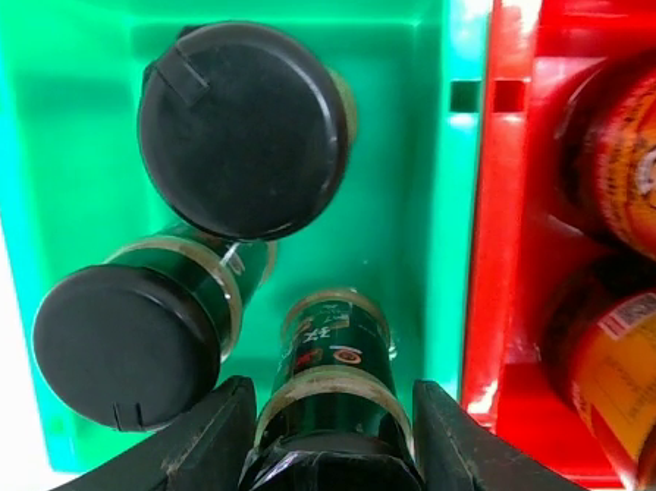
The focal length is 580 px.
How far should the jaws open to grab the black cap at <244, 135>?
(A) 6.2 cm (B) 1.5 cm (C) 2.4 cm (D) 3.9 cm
D
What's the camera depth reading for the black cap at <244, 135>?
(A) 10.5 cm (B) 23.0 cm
A
